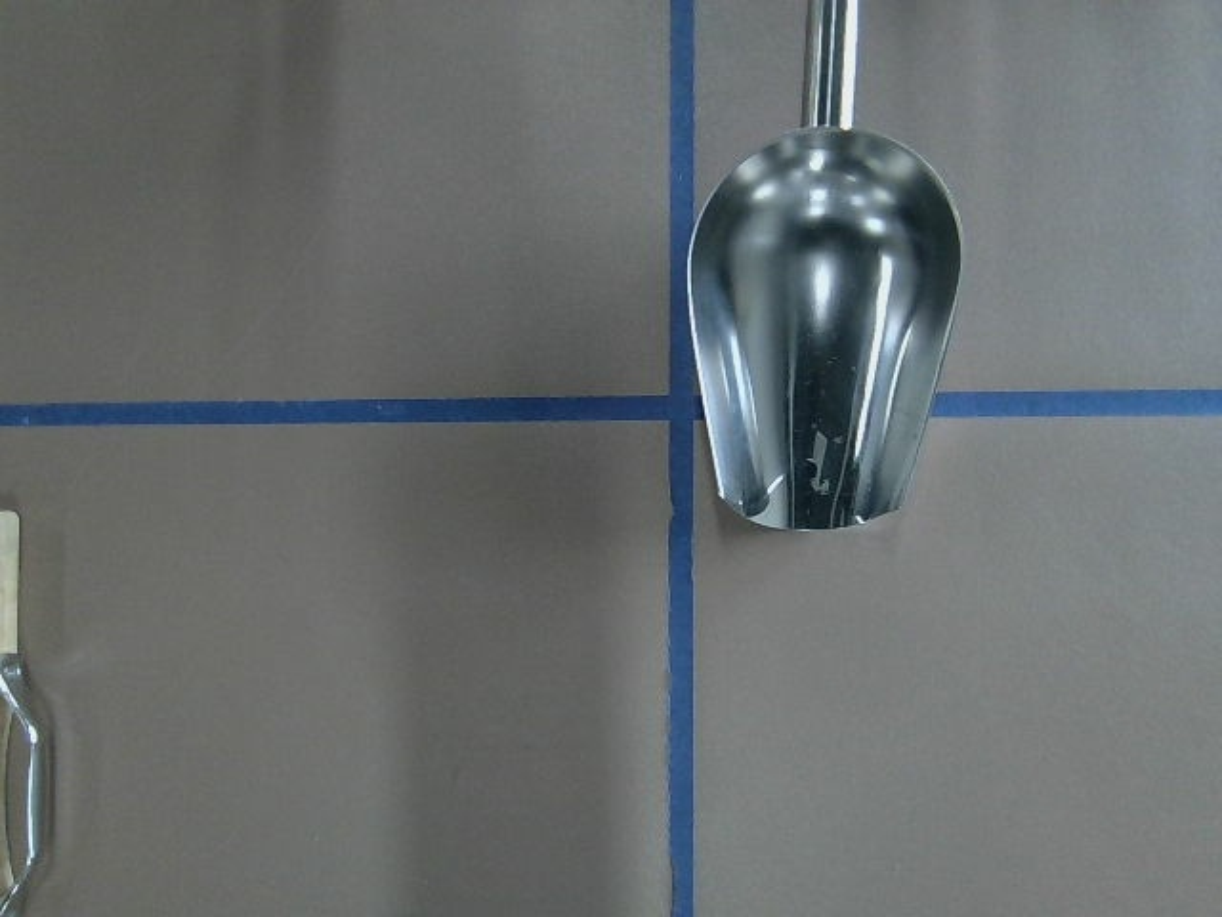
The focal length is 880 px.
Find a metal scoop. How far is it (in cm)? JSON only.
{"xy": [823, 346], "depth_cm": 32.5}
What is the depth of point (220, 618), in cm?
37.6
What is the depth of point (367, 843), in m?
0.367
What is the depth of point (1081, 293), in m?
0.346
